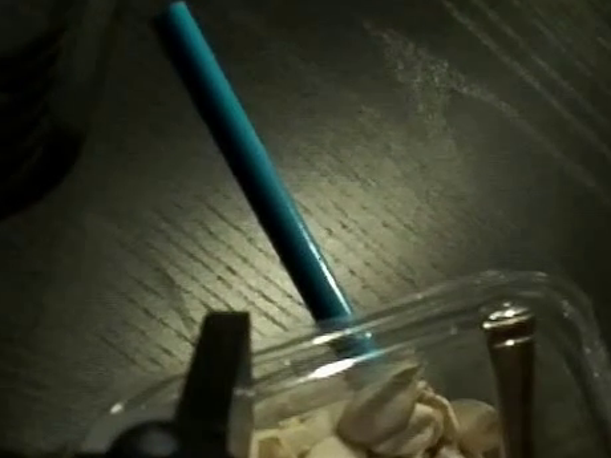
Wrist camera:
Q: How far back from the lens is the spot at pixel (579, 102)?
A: About 0.360 m.
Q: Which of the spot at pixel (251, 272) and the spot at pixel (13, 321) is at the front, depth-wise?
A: The spot at pixel (13, 321).
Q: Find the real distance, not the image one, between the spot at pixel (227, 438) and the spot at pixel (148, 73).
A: About 0.163 m.
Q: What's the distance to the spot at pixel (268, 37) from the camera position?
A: About 0.292 m.
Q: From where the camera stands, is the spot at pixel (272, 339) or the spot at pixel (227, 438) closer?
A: The spot at pixel (227, 438).
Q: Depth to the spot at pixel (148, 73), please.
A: About 0.267 m.
